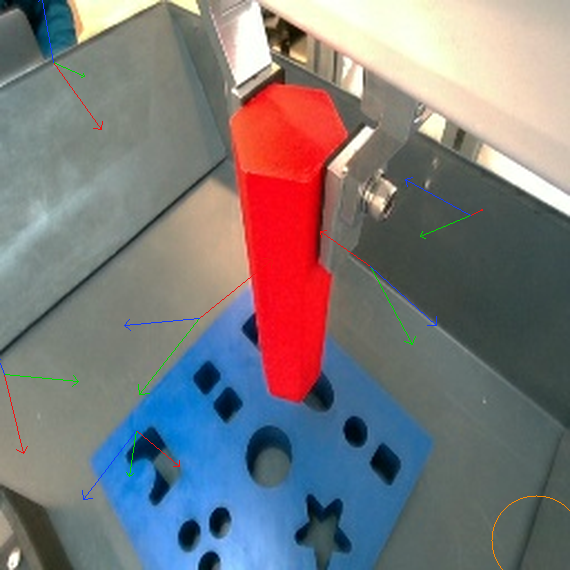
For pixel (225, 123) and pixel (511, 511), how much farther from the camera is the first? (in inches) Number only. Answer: 8.4
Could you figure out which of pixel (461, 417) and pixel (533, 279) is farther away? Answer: pixel (461, 417)
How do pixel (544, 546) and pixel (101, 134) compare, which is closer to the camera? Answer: pixel (544, 546)
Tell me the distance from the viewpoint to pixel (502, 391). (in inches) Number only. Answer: 15.1
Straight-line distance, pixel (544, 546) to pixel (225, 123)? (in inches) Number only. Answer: 21.0
